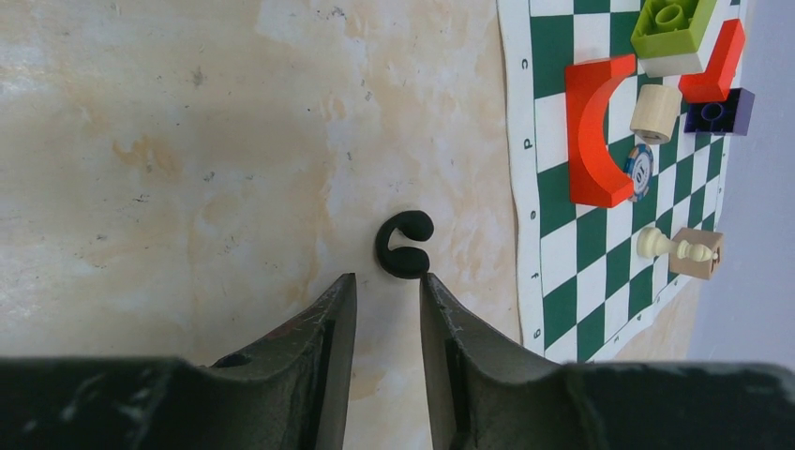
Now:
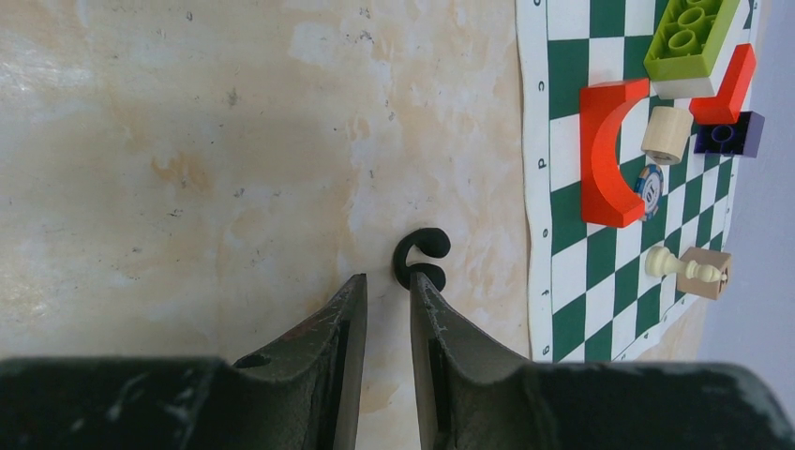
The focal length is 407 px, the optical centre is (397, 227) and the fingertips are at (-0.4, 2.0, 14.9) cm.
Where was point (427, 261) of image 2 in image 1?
[410, 244]
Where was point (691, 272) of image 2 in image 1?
[682, 251]
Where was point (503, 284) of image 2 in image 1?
[491, 267]
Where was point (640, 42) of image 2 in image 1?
[627, 18]
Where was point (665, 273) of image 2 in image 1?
[657, 254]
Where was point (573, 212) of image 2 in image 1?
[561, 193]
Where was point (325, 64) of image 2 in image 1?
[296, 41]
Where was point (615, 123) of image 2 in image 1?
[602, 101]
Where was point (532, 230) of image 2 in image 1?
[520, 212]
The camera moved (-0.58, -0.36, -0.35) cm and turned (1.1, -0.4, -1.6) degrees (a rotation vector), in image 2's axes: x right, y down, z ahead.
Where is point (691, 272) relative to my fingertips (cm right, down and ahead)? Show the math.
Same point in image 1: (682, 251)
Lens distortion: small
Corrected for the turn = (682, 251) rotated by (-1.1, 0.4, 1.6) degrees = (686, 267)
Shift in x = 686 − 691 = -5 px, too small to triangulate
Depth ≈ 28.7 cm
Right of the camera ≈ 21.0 cm
Down from the camera ≈ 3.2 cm
Offset = (right, down, depth) − fingertips = (21.0, 3.2, 28.7) − (-0.4, 2.0, 14.9) = (21.4, 1.2, 13.8) cm
Between the fingers? no
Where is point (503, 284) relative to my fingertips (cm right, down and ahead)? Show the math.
Same point in image 1: (491, 267)
Lens distortion: small
Corrected for the turn = (491, 267) rotated by (-1.1, 0.4, 1.6) degrees = (493, 278)
Shift in x = 493 − 503 = -10 px
Pixels from centre = 493 − 397 = 96 px
Depth = (focal length × move right − pixels from centre × move ahead) ÷ shift = (407 × (-0.58) − 96 × (-0.35)) ÷ (-10) = (-236.06 − (-33.6)) ÷ (-10) = -202.46 ÷ (-10) = 20.2 cm
Right of the camera = (x − centre x) × depth ÷ focal length = (503 − 397) × 20.2 ÷ 407 = 5.3 cm
Down from the camera = (y − centre y) × depth ÷ focal length = (284 − 227) × 20.2 ÷ 407 = 2.8 cm
Offset = (right, down, depth) − fingertips = (5.3, 2.8, 20.2) − (-0.4, 2.0, 14.9) = (5.7, 0.8, 5.3) cm
Between the fingers? no
